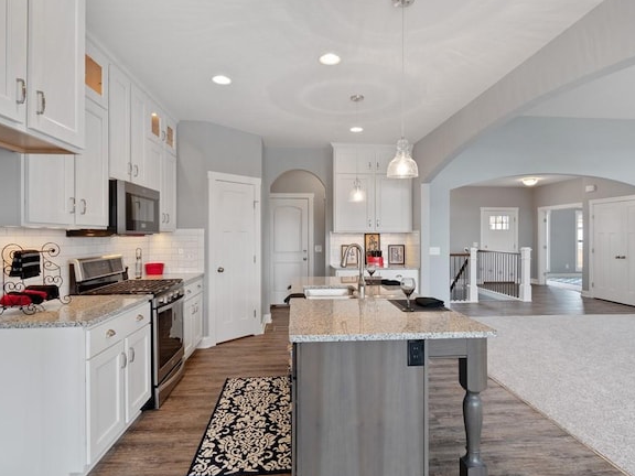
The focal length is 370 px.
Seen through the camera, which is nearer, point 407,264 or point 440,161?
point 440,161

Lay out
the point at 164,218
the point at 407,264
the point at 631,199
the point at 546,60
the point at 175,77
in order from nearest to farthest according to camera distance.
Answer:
the point at 546,60, the point at 175,77, the point at 164,218, the point at 407,264, the point at 631,199

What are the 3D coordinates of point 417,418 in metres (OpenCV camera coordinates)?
(0.49, 0.88, 1.79)

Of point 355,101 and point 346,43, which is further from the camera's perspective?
point 355,101

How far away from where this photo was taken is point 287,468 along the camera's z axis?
2163mm

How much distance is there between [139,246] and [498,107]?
12.8 feet

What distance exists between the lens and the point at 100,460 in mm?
2288

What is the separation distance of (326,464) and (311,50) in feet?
8.94

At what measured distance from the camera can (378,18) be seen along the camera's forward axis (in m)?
2.41

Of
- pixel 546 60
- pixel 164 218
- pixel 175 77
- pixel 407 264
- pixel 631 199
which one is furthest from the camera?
pixel 631 199

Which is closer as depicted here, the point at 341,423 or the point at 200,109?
the point at 341,423

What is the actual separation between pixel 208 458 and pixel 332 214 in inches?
164

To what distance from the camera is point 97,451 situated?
2109 mm

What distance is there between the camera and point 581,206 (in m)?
8.99

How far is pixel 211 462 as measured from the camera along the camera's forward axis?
2.24 m

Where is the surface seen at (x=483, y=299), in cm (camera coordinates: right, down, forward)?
(366, 135, 811)

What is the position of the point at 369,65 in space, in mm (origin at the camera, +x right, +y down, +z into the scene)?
(435, -1424, 3084)

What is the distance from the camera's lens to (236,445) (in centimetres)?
240

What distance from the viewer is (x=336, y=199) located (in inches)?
223

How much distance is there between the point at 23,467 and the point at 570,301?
8602mm

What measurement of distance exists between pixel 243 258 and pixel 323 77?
8.61 feet

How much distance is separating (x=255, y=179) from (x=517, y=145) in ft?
13.5

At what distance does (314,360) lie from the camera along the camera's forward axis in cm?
177
